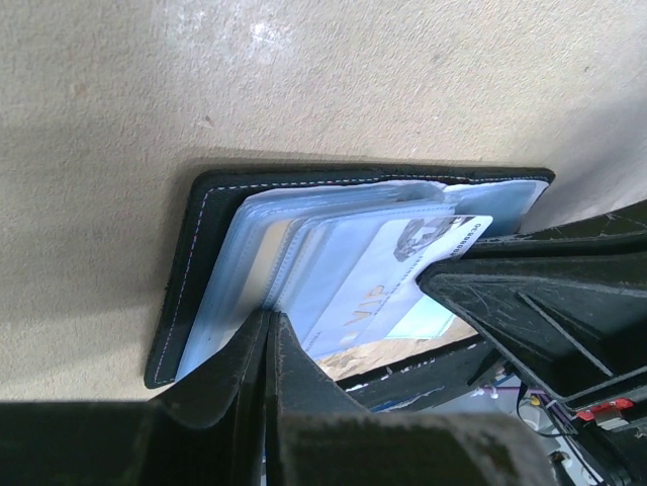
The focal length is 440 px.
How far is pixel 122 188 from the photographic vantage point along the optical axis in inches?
3.80

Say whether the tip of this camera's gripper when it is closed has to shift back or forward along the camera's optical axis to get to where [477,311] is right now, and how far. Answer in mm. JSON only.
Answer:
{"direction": "forward", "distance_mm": 34}

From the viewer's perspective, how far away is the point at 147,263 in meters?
0.118

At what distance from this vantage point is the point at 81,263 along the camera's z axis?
4.20 inches

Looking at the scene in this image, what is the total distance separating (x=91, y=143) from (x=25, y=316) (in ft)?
0.189

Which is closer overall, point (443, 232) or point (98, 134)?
point (98, 134)

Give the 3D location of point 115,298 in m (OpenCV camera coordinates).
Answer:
(-0.061, 0.016, 0.122)

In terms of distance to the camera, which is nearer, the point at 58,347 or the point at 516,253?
the point at 58,347

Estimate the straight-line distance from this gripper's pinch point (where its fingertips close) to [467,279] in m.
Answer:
0.079

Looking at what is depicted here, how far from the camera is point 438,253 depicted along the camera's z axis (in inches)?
6.71

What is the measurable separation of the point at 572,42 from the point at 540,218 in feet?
0.357

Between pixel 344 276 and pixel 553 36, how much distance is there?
9.5cm

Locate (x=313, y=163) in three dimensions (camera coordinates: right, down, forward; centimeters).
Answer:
(-0.3, -2.2, 12.1)

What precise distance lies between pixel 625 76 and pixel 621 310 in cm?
8.5

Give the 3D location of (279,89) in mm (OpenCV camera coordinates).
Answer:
(-10, -35, 98)

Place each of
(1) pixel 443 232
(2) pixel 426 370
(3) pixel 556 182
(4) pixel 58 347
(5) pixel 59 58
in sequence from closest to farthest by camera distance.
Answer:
(5) pixel 59 58, (4) pixel 58 347, (1) pixel 443 232, (3) pixel 556 182, (2) pixel 426 370

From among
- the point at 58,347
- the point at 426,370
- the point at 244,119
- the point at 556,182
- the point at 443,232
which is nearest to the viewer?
the point at 244,119

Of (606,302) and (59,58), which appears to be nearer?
(59,58)

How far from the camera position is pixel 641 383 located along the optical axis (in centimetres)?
16.5

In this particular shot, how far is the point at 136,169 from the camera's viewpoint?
0.312ft

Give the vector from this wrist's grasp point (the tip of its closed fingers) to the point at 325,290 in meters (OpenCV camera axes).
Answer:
(0.019, -0.009, 0.003)

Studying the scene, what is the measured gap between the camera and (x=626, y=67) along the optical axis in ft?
0.526

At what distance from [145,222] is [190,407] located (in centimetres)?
5.6

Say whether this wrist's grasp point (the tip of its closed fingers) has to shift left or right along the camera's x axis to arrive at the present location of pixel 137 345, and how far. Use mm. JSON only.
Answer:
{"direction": "left", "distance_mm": 45}

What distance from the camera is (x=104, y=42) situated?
7.3 cm

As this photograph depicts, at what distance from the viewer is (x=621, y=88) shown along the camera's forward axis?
17.0 cm

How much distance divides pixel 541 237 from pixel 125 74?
0.518 ft
